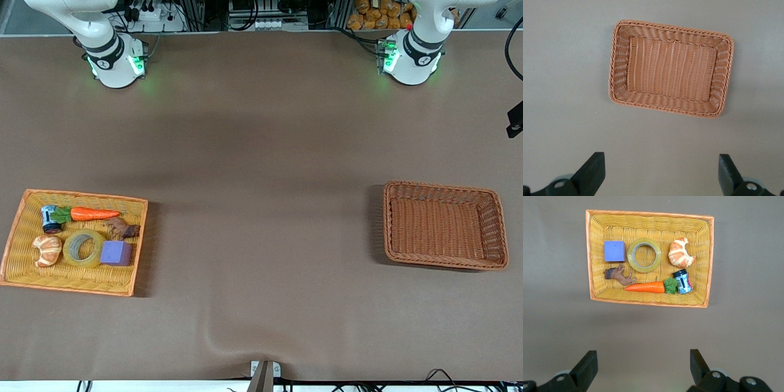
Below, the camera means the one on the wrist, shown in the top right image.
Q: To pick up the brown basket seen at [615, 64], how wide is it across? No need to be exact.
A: about 24 centimetres
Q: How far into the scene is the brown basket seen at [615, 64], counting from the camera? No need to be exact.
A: about 57 centimetres
